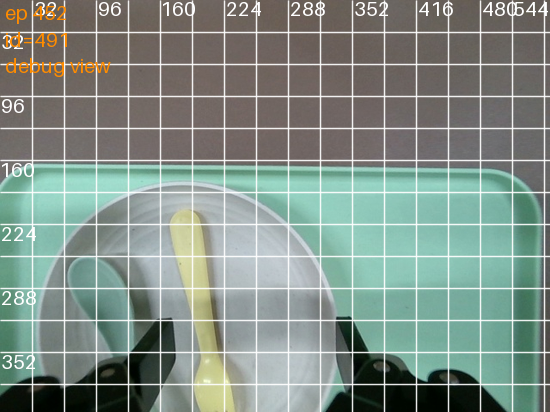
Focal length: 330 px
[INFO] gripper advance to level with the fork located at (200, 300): 2.6 inches
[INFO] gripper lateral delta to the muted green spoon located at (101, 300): left 4.3 inches
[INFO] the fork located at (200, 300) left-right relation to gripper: left
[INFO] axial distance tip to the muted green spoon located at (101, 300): 2.6 inches
